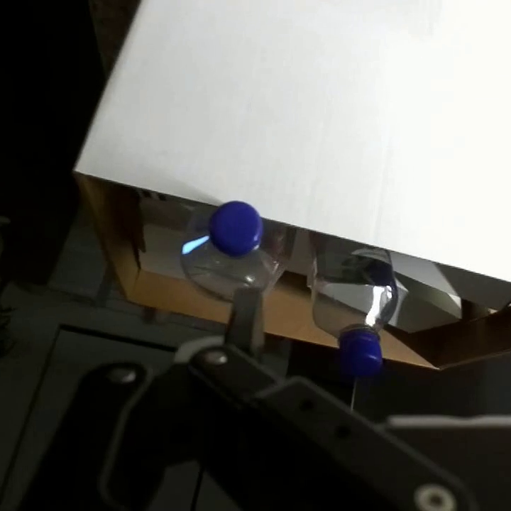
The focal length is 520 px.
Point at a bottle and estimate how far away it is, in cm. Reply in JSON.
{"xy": [354, 284], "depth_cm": 39.8}
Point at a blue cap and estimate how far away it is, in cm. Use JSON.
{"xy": [235, 224], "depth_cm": 28.5}
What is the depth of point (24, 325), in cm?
323.4
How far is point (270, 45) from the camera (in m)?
0.358
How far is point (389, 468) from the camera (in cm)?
7.5
